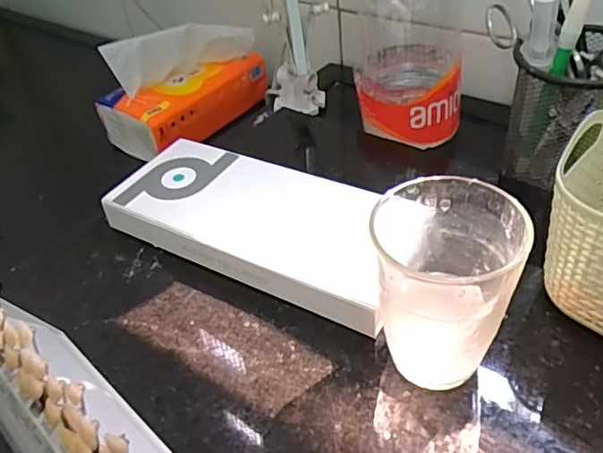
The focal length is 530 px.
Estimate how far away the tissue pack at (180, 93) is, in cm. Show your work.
Opposite edges: (97, 99), (262, 99)
Actual span ≈ 18.4 cm
Span in pixels = 262 − 97 = 165 px
Depth = focal length × actual span / span in pixels = 530 × 18.4 / 165 = 59.1 cm
